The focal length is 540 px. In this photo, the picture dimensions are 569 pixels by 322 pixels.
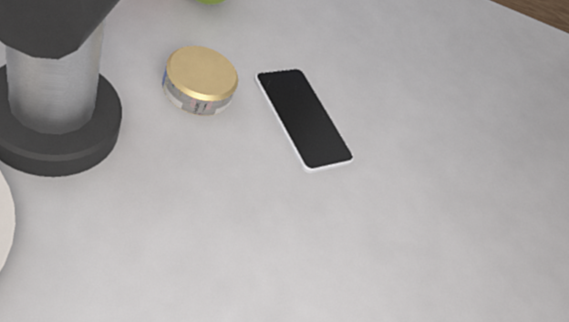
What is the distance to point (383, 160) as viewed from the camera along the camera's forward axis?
2.274 ft

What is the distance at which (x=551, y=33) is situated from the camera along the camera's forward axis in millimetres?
1056

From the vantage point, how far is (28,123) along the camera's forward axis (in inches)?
19.43

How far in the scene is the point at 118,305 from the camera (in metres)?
0.468

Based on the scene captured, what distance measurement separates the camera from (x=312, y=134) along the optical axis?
66.3 centimetres

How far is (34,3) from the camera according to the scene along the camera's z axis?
36.6 cm

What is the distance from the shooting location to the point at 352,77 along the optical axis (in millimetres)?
768

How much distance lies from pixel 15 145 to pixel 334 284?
1.099 feet

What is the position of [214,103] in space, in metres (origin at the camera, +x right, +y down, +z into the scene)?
(-0.079, -0.065, 0.612)

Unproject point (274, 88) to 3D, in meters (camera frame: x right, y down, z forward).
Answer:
(-0.012, -0.092, 0.687)

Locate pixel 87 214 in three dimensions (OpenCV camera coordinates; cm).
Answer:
(-18.7, 5.1, 50.7)

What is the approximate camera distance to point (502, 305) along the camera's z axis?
62.5 centimetres

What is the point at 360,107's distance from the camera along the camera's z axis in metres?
0.737
